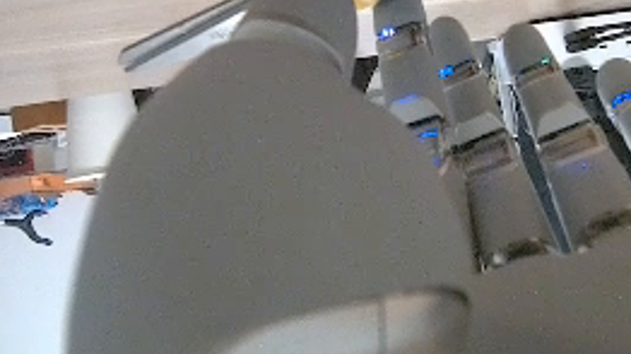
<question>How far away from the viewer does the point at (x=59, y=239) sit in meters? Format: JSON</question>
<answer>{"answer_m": 2.17}</answer>
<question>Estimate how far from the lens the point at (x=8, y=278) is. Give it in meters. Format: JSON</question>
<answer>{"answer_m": 2.16}</answer>
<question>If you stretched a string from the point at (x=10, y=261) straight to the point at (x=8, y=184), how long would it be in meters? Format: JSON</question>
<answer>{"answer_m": 0.41}</answer>
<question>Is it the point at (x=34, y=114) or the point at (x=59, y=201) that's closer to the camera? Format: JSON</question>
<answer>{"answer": "point at (x=34, y=114)"}</answer>
